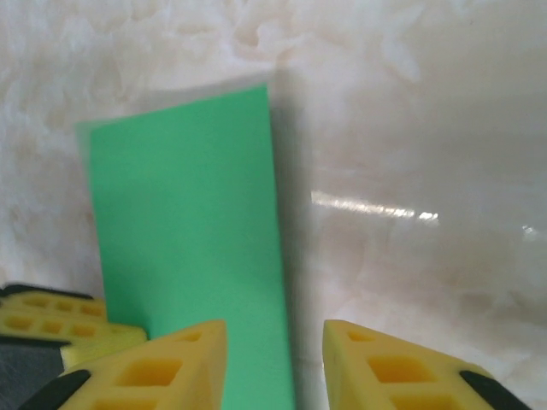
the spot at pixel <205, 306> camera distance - 5.9 in.
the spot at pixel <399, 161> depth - 4.8 in.
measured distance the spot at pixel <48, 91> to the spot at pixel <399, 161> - 9.1 in.
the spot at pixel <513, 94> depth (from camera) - 4.1 in.
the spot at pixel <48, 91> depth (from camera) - 8.9 in.
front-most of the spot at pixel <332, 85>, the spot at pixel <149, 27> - The spot at pixel <332, 85>.
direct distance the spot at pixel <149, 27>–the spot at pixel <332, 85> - 4.4 in.
